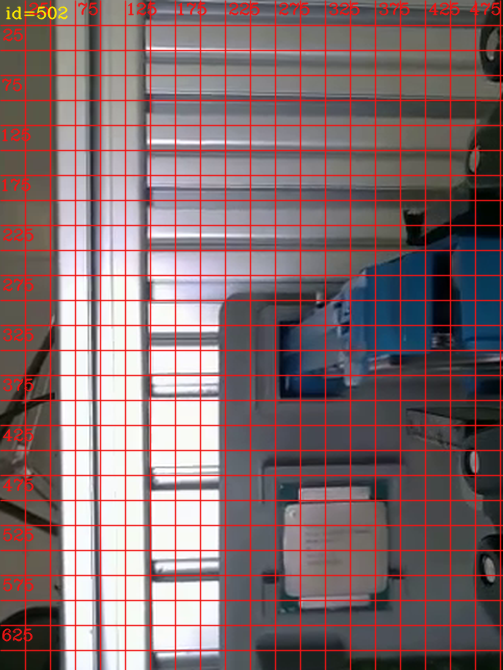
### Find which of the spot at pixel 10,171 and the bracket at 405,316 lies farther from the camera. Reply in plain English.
Of the spot at pixel 10,171 and the bracket at 405,316, the more distant from the viewpoint is the spot at pixel 10,171.

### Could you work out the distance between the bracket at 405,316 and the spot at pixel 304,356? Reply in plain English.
The estimated distance from the spot at pixel 304,356 to the bracket at 405,316 is 8.7 cm.

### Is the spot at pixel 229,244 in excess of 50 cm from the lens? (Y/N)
N

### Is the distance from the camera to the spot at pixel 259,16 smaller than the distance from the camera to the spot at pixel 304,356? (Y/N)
N

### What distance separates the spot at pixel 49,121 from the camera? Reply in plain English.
From the viewpoint of this photo, the spot at pixel 49,121 is 108.2 cm away.

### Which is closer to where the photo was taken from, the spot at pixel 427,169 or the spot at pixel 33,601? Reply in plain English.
The nearer to the camera, of the spot at pixel 427,169 and the spot at pixel 33,601, is the spot at pixel 427,169.

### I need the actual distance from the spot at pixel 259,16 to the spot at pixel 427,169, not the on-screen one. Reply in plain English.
As the crow flies, the spot at pixel 259,16 to the spot at pixel 427,169 is 9.9 cm.

